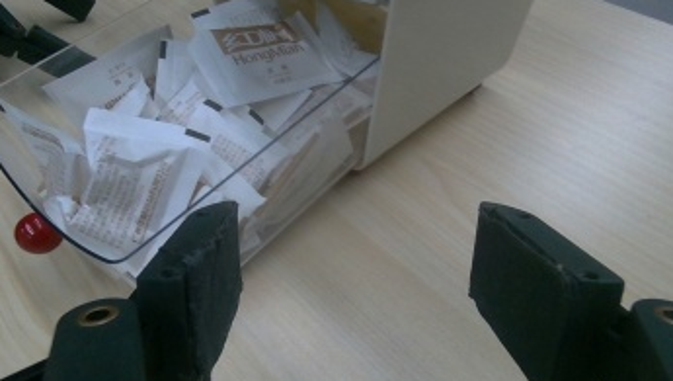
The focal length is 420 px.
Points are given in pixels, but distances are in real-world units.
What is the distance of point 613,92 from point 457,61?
169 mm

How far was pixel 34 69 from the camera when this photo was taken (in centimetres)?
18.5

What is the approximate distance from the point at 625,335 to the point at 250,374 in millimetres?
139

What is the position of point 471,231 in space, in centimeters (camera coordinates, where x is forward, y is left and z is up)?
(22.8, -7.1, -2.2)

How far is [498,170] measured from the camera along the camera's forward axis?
260 mm

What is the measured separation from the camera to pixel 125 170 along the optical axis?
15.5cm

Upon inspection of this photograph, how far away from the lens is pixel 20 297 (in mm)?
177

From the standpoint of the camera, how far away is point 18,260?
7.44 inches

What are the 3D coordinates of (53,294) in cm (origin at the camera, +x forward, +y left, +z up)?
(18.0, 12.6, -4.6)

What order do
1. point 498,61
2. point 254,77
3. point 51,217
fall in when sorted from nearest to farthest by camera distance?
point 51,217 < point 254,77 < point 498,61

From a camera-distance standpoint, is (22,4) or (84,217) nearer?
(84,217)

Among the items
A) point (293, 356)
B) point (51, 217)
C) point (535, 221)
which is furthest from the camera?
point (293, 356)

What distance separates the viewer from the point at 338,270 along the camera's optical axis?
0.204 meters

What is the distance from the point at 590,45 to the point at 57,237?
1.366ft

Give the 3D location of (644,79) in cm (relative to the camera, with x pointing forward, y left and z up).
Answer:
(34.6, -24.2, 8.7)

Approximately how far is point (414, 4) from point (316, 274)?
0.407 feet

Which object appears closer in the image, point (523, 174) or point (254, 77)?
point (254, 77)

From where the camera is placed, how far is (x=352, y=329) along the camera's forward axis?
18.5cm

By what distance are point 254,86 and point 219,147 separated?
35mm

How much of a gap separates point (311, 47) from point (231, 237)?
0.505 feet

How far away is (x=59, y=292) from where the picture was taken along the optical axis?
0.181m

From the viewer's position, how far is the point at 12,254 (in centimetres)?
19.1

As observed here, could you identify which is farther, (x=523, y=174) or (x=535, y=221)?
(x=523, y=174)
